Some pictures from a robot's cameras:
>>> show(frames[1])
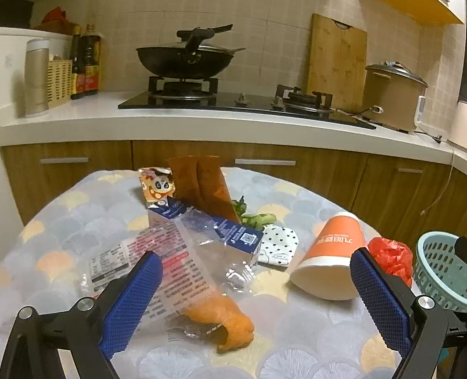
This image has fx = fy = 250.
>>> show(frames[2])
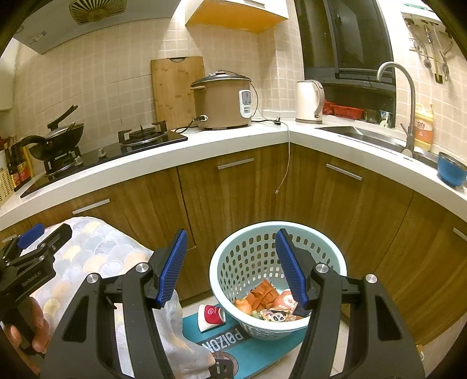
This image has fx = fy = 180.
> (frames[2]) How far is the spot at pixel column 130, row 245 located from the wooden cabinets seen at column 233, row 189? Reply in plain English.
The distance is about 42.2 centimeters.
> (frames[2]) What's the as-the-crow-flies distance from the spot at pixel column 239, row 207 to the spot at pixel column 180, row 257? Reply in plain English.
60.7 centimeters or so.
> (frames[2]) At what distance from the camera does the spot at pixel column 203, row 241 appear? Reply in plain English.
68.3 centimeters or so.
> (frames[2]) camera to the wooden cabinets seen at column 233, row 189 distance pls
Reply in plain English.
Around 65.4 centimeters.
